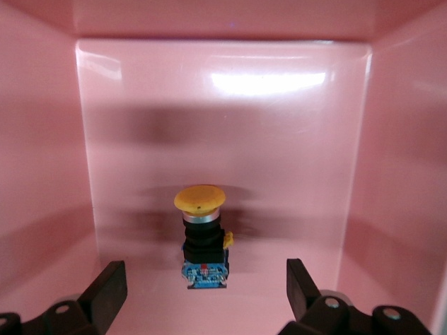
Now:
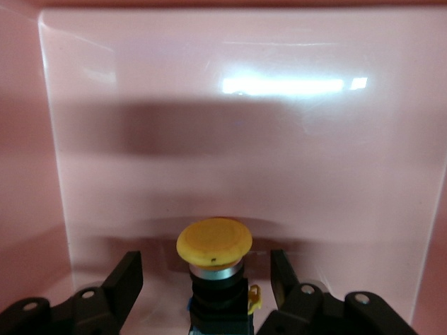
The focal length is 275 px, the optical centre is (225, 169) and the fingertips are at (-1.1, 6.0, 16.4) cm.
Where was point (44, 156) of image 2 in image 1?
[76, 145]
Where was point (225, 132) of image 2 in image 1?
[208, 125]
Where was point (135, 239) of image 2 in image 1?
[144, 203]
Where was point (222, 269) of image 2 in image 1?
[205, 215]
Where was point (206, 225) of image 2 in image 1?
[195, 188]
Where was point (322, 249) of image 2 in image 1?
[275, 208]
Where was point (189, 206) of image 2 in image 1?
[183, 177]
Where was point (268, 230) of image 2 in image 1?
[238, 193]
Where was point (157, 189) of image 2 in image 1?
[159, 166]
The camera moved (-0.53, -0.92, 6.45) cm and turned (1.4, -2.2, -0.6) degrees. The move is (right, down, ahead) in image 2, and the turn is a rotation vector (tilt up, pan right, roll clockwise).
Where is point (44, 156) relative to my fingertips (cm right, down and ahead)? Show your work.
Same point in image 1: (76, 145)
Lens distortion: small
With the camera's turn undone = (76, 145) rotated by (-1.4, 2.2, 0.6) degrees = (90, 151)
Parallax in x = 90 - 44 = 46 px
Pixels from centre = 90 - 225 = -135 px
Depth = (focal length * move right - pixels from centre * move ahead) / parallax = (275 * (-0.53) - (-135) * 6.45) / 46 = (-145.75 - (-870.75)) / 46 = 725 / 46 = 15.8 cm
Right of the camera = (x - centre x) * depth / focal length = (44 - 225) * 15.8 / 275 = -10.4 cm
Down from the camera = (y - centre y) * depth / focal length = (156 - 169) * 15.8 / 275 = -0.7 cm
Offset = (right, down, depth) - fingertips = (-10.4, -0.7, 15.8) - (-1.1, 6.0, 16.4) = (-9.3, -6.7, -0.6) cm
Is that point where the fingertips would close? no
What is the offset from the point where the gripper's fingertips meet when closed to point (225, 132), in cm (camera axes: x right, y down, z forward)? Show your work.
Same point in image 1: (208, 125)
Lens distortion: small
With the camera's turn undone = (208, 125) rotated by (-1.4, 2.2, 0.6) degrees = (219, 132)
Parallax in x = 219 - 225 = -6 px, too small to triangulate
Depth ≈ 14.7 cm
Right of the camera = (x - centre x) * depth / focal length = (225 - 225) * 14.7 / 275 = 0.0 cm
Down from the camera = (y - centre y) * depth / focal length = (132 - 169) * 14.7 / 275 = -2.0 cm
Offset = (right, down, depth) - fingertips = (0.0, -2.0, 14.7) - (-1.1, 6.0, 16.4) = (1.1, -8.0, -1.7) cm
Is that point where the fingertips would close? no
